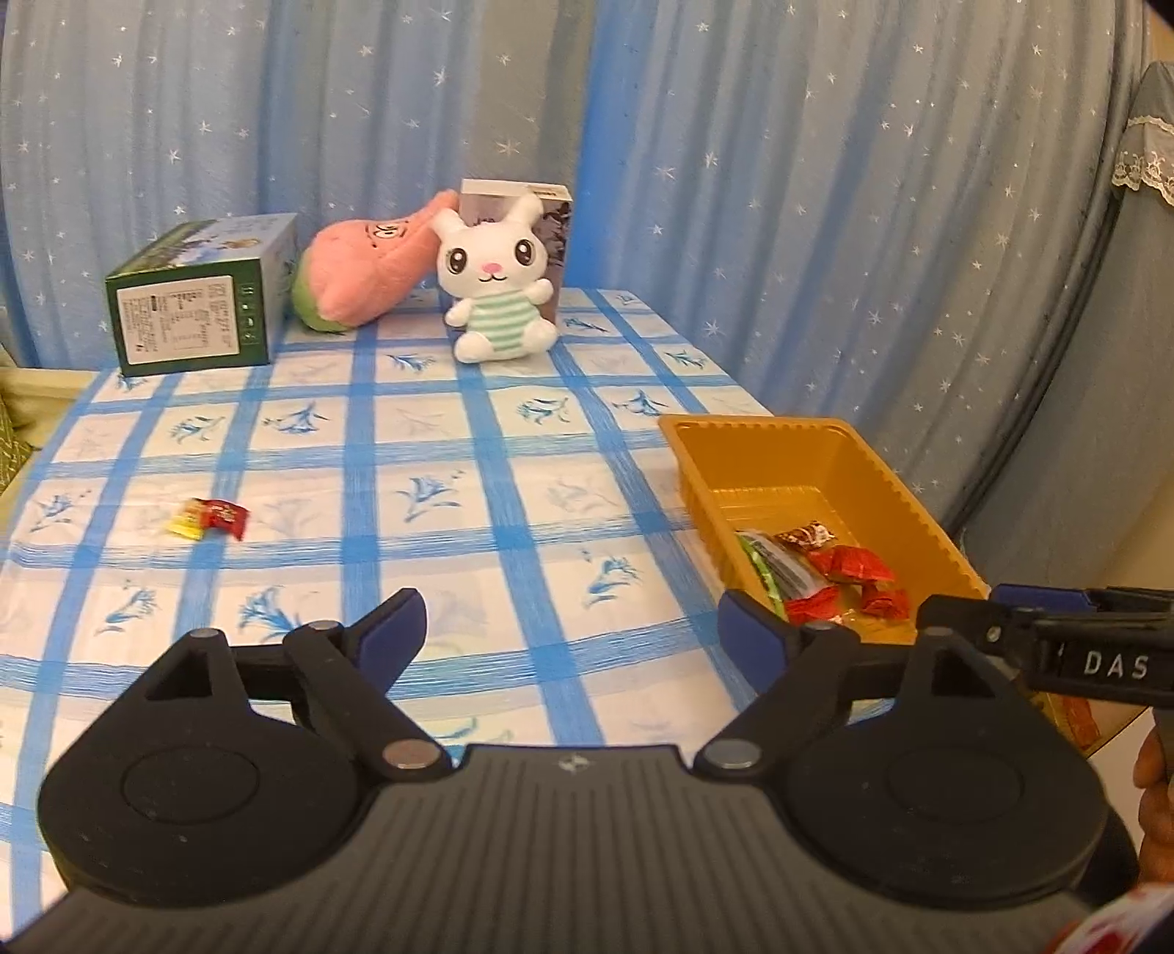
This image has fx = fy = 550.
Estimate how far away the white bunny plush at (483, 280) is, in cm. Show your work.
Real size ≈ 11.6 cm
Edge pixels: (440, 286), (543, 272)
Size in the image = √((543 − 440)² + (286 − 272)²) = 104 px
Distance from the camera = focal length × real size ÷ size in the image = 550 × 11.6 ÷ 104 = 61.3 cm
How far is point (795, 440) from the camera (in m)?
0.490
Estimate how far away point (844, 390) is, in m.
1.063
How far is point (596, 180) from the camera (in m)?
0.810
